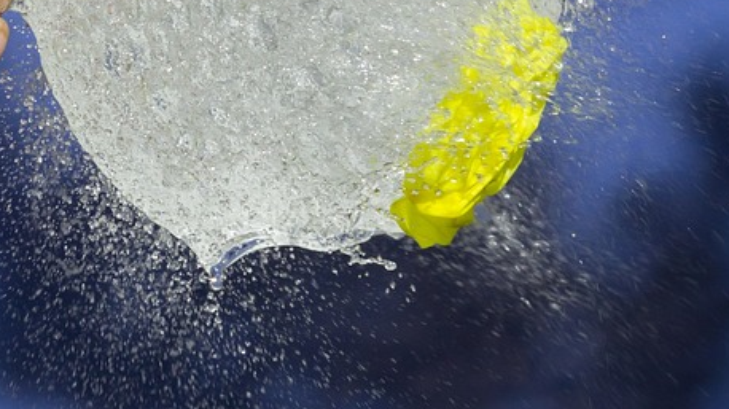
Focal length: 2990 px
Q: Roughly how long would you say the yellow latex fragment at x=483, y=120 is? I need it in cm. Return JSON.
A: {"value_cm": 6.3}
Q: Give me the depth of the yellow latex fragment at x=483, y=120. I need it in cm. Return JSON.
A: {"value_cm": 71.6}
